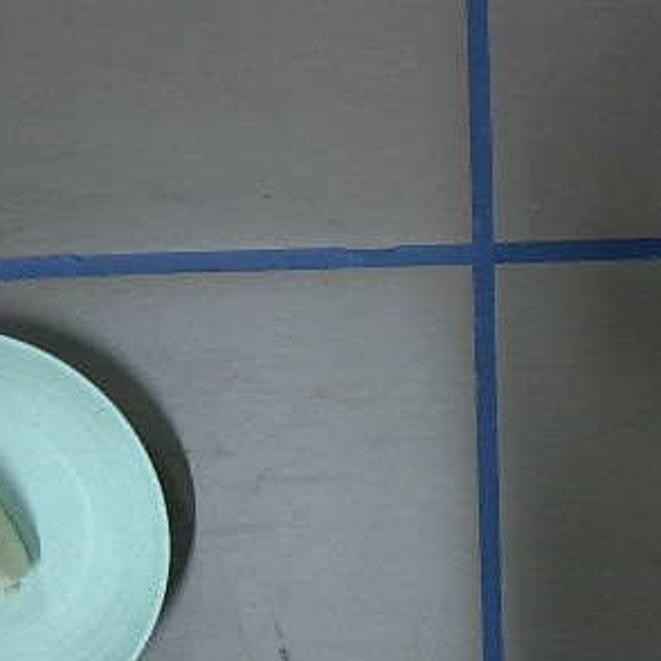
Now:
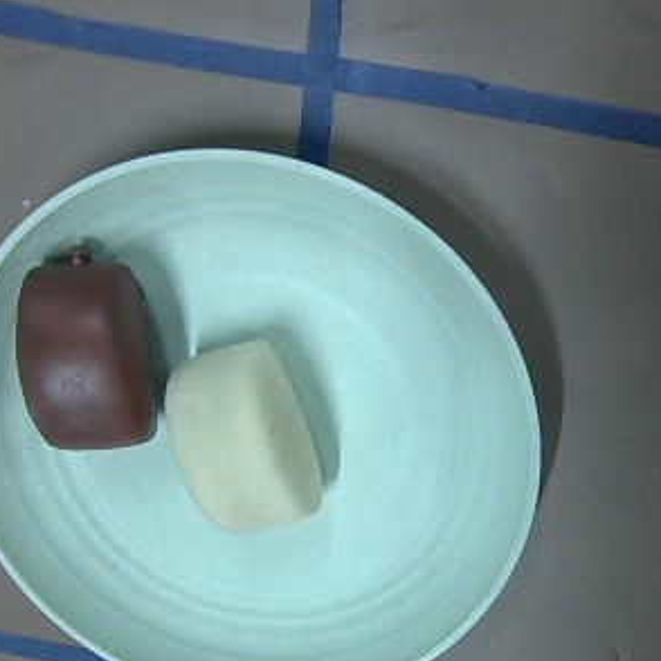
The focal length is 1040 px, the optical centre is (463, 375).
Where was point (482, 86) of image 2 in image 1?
[78, 258]
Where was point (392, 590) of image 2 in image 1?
[99, 633]
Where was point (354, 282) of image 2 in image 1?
[22, 407]
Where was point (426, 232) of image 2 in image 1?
[45, 356]
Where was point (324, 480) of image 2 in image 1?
[31, 557]
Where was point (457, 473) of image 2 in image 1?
[125, 530]
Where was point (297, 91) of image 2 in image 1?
out of view
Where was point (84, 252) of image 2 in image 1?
out of view
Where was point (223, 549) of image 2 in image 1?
out of view
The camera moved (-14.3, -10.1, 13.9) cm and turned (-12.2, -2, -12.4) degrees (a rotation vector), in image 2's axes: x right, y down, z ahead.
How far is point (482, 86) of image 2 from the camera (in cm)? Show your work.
In image 1: (78, 258)
Lens distortion: small
Corrected for the turn = (78, 258) rotated by (12.2, 2, 12.4) degrees = (158, -53)
Parallax in x = 158 - 482 = -324 px
Pixels from centre = 158 - 463 = -305 px
Depth = (focal length * move right - pixels from centre * move ahead) / parallax = (1040 * (-14.3) - (-305) * 13.9) / (-324) = (-14872 - (-4239.5)) / (-324) = -10632.5 / (-324) = 32.8 cm
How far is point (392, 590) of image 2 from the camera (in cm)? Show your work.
In image 1: (99, 633)
Lens distortion: small
Corrected for the turn = (99, 633) rotated by (12.2, 2, 12.4) degrees = (125, 330)
Parallax in x = 125 - 392 = -267 px
Pixels from centre = 125 - 463 = -338 px
Depth = (focal length * move right - pixels from centre * move ahead) / parallax = (1040 * (-14.3) - (-338) * 13.9) / (-267) = (-14872 - (-4698.2)) / (-267) = -10173.8 / (-267) = 38.1 cm
